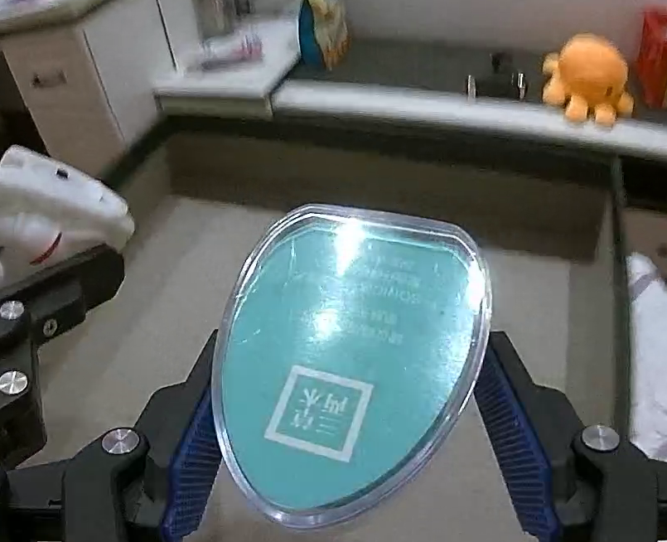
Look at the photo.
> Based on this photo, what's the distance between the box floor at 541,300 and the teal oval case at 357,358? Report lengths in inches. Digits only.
7.0
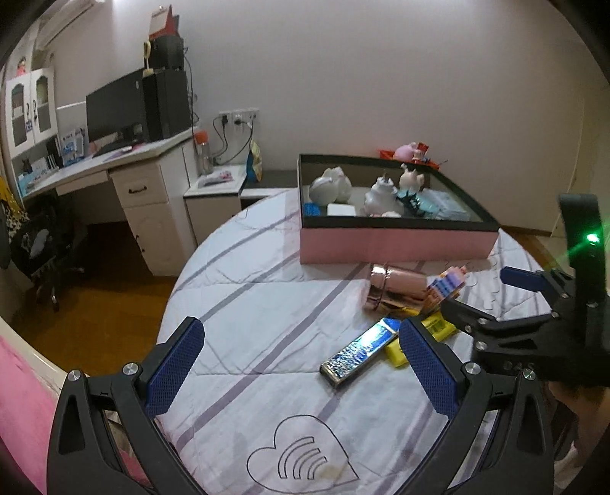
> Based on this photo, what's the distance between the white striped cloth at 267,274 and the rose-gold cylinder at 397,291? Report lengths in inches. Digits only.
5.0
